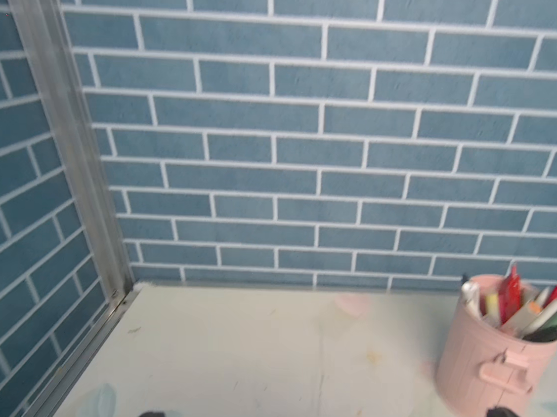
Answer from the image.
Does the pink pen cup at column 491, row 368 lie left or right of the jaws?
Pretty sure it's right.
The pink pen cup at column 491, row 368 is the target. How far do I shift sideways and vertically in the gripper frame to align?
Go 6.0 in to the right and 6.4 in down.
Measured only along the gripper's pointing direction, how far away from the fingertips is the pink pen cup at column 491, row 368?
6.0 in along the approach axis.
